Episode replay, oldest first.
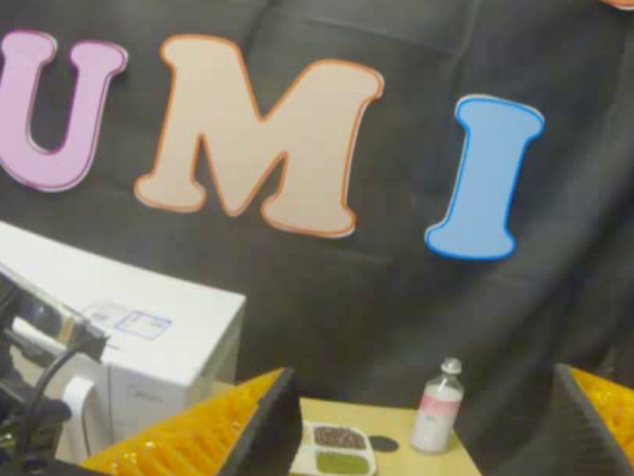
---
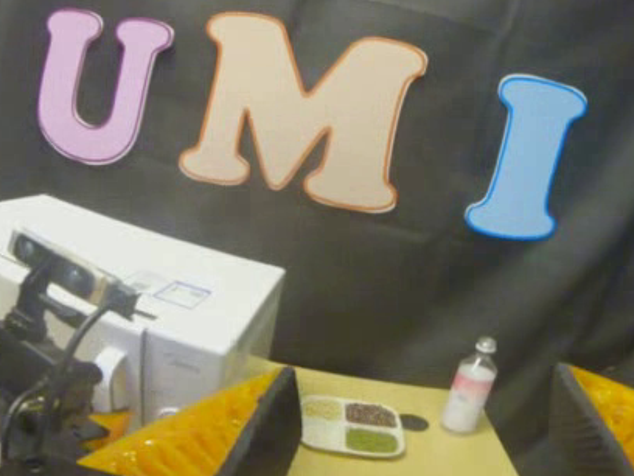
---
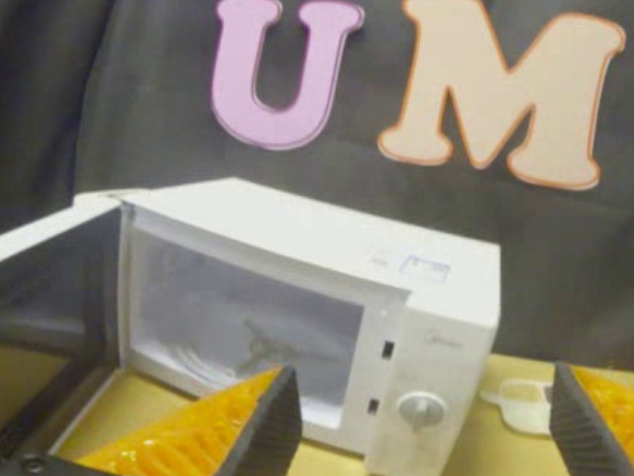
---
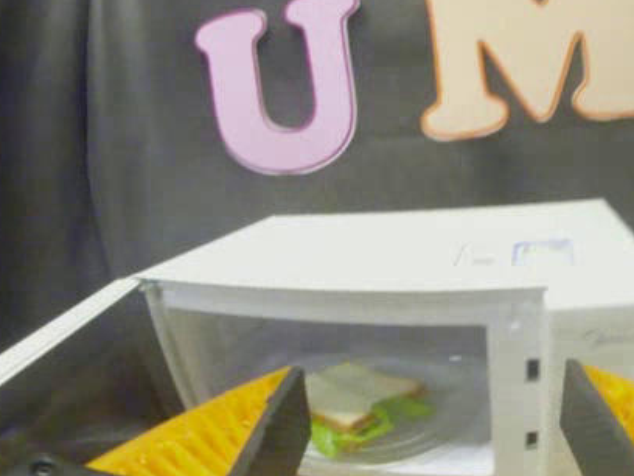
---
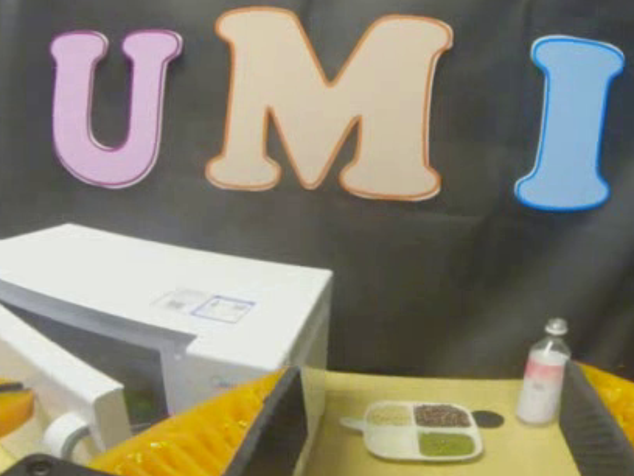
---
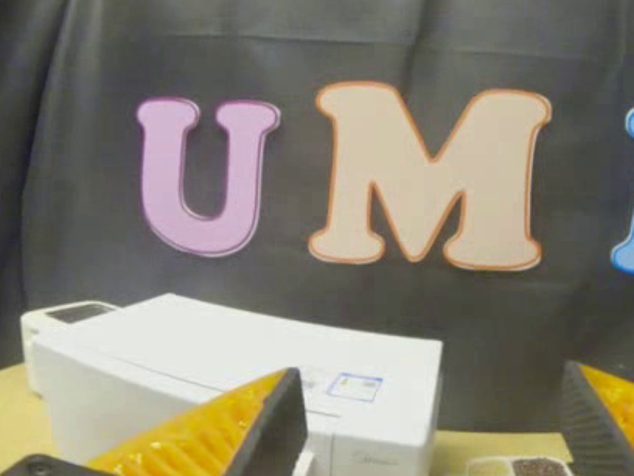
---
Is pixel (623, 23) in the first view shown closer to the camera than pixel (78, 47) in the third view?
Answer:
Yes.
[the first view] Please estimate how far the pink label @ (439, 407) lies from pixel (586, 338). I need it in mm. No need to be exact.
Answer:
357
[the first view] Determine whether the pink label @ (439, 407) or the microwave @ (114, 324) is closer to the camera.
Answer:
microwave
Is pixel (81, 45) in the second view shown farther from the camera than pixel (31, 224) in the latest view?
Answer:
No.
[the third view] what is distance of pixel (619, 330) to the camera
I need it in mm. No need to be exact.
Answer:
730
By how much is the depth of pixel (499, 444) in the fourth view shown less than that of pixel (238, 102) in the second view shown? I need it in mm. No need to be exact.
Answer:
445
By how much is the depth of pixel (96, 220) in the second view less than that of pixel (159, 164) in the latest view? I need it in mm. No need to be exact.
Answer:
152
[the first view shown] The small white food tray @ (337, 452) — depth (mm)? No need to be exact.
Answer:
702
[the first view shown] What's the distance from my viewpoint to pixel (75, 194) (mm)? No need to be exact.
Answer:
816
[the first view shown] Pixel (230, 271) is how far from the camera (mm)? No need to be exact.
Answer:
828
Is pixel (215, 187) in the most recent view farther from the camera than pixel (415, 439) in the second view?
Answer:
Yes.
